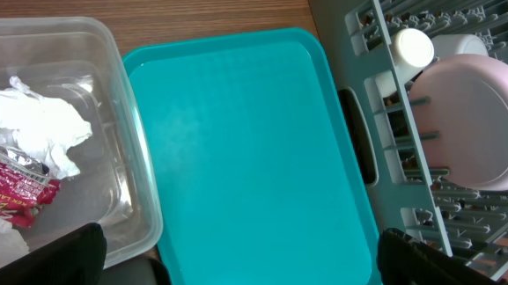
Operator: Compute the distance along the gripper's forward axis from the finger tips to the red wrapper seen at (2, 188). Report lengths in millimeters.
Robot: About 116 mm.
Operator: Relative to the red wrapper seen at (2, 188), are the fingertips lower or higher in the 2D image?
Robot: In the 2D image, the fingertips appear lower than the red wrapper seen at (2, 188).
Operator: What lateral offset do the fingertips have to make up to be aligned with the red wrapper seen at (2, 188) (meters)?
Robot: 0.194 m to the left, more or less.
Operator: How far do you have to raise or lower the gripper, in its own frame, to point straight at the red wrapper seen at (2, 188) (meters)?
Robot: The gripper should go 0.065 m down.
